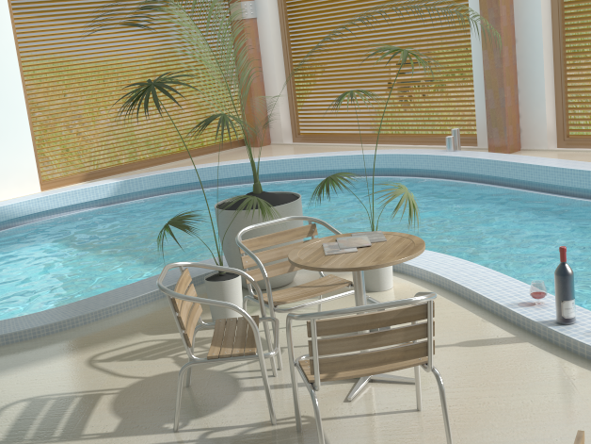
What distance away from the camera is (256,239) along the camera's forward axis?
16.4 feet

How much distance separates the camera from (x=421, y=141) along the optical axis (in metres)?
12.6

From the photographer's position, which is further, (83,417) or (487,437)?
(83,417)

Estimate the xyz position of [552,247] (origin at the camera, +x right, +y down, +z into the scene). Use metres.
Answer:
(2.25, 0.22, 7.47)

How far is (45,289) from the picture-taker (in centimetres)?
788

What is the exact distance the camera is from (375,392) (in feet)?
14.1

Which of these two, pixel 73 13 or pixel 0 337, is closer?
pixel 0 337

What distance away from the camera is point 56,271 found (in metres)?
8.52

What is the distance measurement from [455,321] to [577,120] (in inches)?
263

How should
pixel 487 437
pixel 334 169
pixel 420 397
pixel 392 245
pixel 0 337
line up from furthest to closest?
pixel 334 169 > pixel 0 337 > pixel 392 245 > pixel 420 397 > pixel 487 437

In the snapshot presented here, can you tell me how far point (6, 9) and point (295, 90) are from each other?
502cm

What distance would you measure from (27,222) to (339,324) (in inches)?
349

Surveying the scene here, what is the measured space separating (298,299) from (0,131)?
8.30 meters

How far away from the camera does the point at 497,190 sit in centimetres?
1005

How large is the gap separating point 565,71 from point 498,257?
4.36 m

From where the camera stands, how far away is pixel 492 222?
859 centimetres

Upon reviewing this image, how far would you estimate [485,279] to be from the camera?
567cm

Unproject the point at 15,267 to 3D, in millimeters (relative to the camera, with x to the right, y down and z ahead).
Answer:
(-3046, 492, 8919)

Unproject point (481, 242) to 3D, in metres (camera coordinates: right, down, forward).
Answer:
(1.72, 0.19, 7.87)

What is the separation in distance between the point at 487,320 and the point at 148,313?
2.37m

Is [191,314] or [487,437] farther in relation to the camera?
[191,314]

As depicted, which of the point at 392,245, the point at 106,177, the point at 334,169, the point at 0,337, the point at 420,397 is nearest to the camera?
the point at 420,397

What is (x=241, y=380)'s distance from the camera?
4.62 metres
